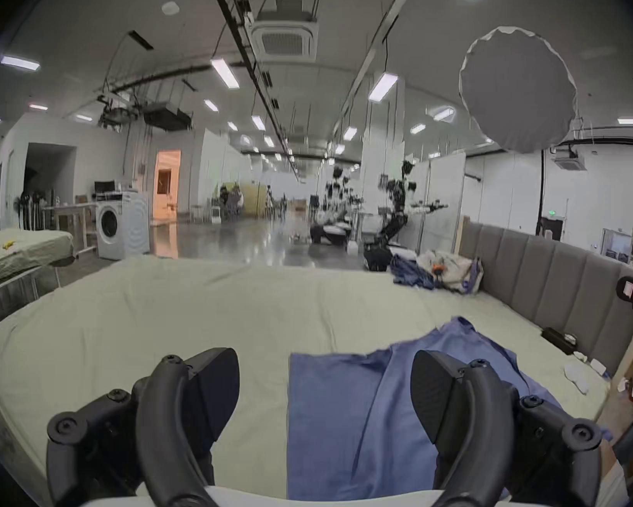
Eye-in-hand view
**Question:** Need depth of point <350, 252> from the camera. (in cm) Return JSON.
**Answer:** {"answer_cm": 379.8}

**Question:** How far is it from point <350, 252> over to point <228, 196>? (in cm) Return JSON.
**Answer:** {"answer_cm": 503.2}

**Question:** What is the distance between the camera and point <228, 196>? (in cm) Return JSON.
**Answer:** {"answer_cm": 683.0}

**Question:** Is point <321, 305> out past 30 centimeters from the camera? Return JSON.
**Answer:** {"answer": true}

